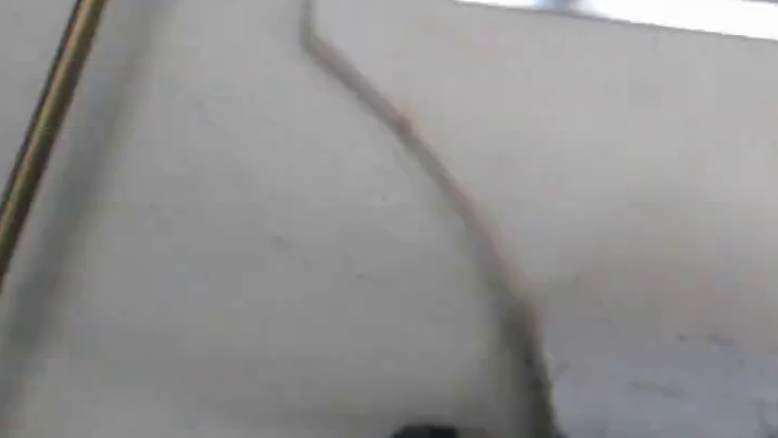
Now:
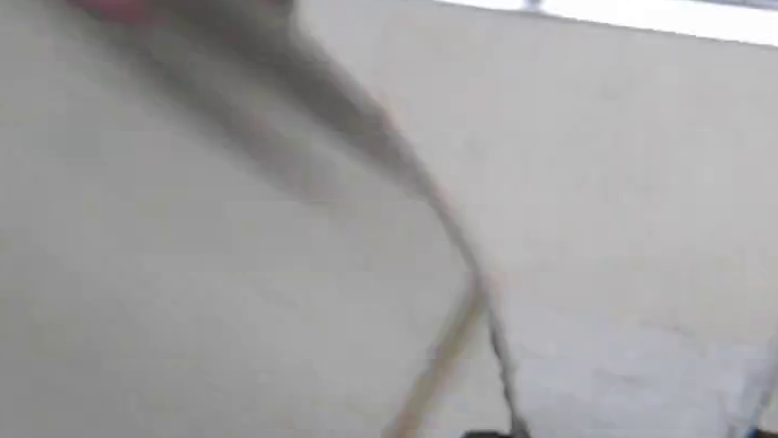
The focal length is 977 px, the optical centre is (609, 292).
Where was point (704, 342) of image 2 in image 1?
moved
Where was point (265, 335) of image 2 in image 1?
out of view
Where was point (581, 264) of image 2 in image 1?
moved
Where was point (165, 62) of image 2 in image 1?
out of view
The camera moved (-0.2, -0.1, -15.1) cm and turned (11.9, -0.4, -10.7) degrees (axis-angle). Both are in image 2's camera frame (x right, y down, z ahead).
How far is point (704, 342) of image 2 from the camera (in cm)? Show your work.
Match in image 1: it moved, so can't triangulate
Estimated depth ≈ 9.7 cm
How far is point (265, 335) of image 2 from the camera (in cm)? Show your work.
Match in image 1: out of view, so can't triangulate
Estimated depth ≈ 26.9 cm
